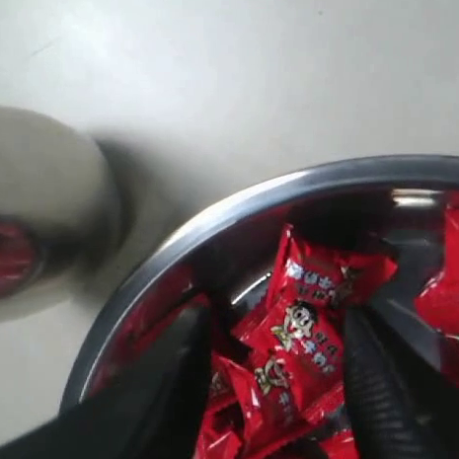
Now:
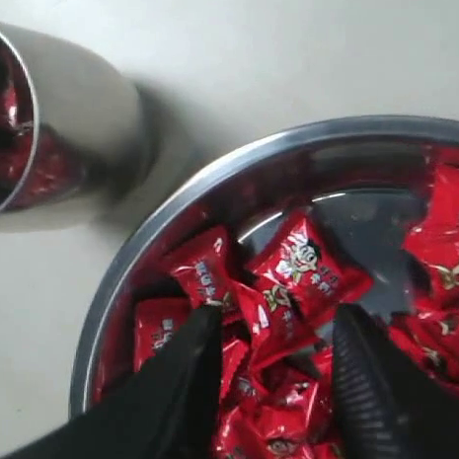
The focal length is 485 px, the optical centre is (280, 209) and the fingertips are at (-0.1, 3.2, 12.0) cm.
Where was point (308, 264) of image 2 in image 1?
[301, 329]
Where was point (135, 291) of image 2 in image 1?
[113, 373]
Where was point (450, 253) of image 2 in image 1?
out of view
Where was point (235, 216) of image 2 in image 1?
[221, 281]
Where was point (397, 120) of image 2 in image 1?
[398, 162]
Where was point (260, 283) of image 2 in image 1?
[251, 359]
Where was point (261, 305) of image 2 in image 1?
[253, 387]
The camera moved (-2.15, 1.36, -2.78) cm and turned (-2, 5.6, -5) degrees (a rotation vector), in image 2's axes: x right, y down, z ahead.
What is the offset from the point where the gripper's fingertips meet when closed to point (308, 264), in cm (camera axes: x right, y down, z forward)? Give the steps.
Same point in image 1: (301, 329)
Lens distortion: small
With the camera's turn undone = (301, 329) rotated by (2, -5.6, 5) degrees = (244, 311)
Parallax in x = 244 − 308 = -64 px
Pixels from centre = 244 − 280 = -36 px
Depth = (focal length × move right − pixels from centre × move ahead) / parallax = (485 × (-2.15) − (-36) × (-2.78)) / (-64) = (-1042.75 − 100.08) / (-64) = -1142.83 / (-64) = 17.9 cm
Right of the camera = (x − centre x) × depth / focal length = (308 − 280) × 17.9 / 485 = 1.0 cm
Down from the camera = (y − centre y) × depth / focal length = (264 − 209) × 17.9 / 485 = 2.0 cm
Offset = (right, down, depth) − fingertips = (1.0, 2.0, 17.9) − (-0.1, 3.2, 12.0) = (1.1, -1.2, 5.9) cm
Between the fingers? no
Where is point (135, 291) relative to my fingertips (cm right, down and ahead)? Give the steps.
Same point in image 1: (113, 373)
Lens distortion: small
With the camera's turn undone = (113, 373) rotated by (2, -5.6, 5) degrees = (47, 343)
Parallax in x = 47 − 135 = -88 px
Pixels from centre = 47 − 280 = -233 px
Depth = (focal length × move right − pixels from centre × move ahead) / parallax = (485 × (-2.15) − (-233) × (-2.78)) / (-88) = (-1042.75 − 647.74) / (-88) = -1690.49 / (-88) = 19.2 cm
Right of the camera = (x − centre x) × depth / focal length = (135 − 280) × 19.2 / 485 = -5.7 cm
Down from the camera = (y − centre y) × depth / focal length = (291 − 209) × 19.2 / 485 = 3.2 cm
Offset = (right, down, depth) − fingertips = (-5.7, 3.2, 19.2) − (-0.1, 3.2, 12.0) = (-5.6, 0.0, 7.2) cm
Between the fingers? no
